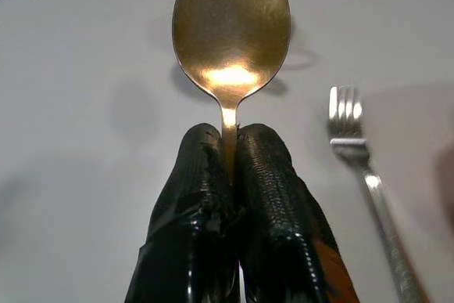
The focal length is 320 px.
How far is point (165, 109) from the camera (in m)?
0.264
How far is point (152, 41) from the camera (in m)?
0.343
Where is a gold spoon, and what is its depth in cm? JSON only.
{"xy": [231, 14], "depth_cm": 11.9}
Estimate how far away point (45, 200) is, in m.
0.205
